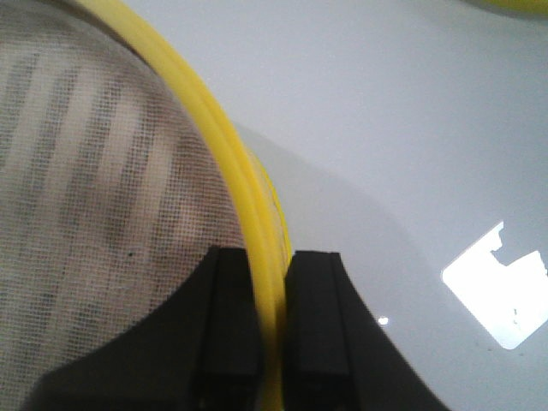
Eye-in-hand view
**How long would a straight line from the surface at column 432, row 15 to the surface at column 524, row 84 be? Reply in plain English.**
About 6.3 cm, straight-line.

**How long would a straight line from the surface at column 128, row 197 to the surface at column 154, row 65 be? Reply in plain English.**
About 5.7 cm, straight-line.

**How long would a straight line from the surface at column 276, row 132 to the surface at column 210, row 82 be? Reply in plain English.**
About 5.0 cm, straight-line.

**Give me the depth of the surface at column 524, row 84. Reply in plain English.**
About 23.3 cm.

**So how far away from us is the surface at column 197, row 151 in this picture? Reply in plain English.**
I'd estimate 13.6 cm.

